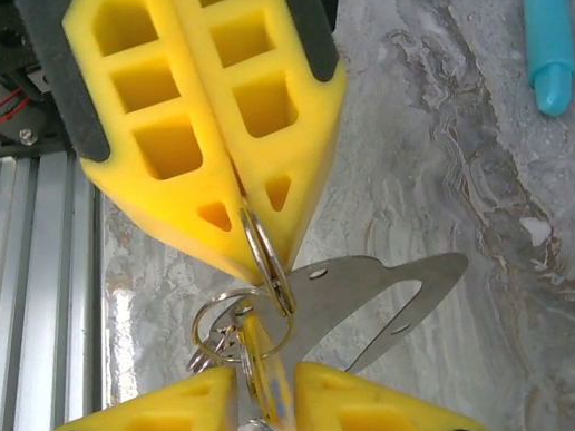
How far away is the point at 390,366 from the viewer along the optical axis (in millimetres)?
254

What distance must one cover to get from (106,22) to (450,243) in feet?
0.871

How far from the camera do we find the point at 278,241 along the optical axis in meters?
0.080

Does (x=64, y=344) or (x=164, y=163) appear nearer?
(x=164, y=163)

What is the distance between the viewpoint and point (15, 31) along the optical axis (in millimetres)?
102

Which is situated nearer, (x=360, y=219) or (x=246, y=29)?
(x=246, y=29)

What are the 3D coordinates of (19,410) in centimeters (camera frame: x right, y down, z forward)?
(-15.5, 11.3, 24.0)

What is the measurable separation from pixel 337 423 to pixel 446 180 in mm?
283

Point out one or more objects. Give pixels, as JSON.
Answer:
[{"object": "yellow key", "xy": [263, 360]}]

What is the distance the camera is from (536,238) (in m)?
0.297

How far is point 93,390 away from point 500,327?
24.5 centimetres

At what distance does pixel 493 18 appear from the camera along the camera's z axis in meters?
0.421

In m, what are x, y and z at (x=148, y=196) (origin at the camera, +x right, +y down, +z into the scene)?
(-0.025, -0.003, 0.076)

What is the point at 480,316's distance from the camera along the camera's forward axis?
269 millimetres

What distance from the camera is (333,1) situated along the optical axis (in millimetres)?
132

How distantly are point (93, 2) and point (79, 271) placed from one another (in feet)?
0.817

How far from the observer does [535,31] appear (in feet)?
1.229
